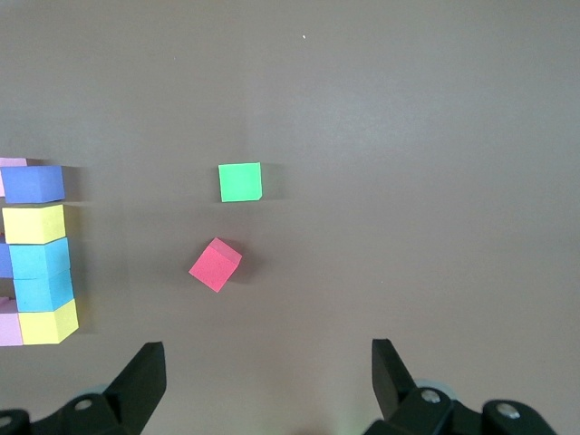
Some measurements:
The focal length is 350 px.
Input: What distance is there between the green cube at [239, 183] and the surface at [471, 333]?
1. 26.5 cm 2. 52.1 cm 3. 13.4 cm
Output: 2. 52.1 cm
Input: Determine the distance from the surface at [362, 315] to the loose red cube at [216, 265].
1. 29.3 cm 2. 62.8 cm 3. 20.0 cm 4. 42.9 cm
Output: 1. 29.3 cm
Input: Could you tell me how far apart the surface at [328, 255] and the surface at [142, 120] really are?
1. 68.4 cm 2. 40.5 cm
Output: 2. 40.5 cm
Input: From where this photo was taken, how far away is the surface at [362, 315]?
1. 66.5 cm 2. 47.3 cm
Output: 1. 66.5 cm
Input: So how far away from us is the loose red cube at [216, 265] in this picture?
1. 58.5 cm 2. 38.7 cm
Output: 1. 58.5 cm
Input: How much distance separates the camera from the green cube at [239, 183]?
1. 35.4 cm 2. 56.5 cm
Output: 2. 56.5 cm
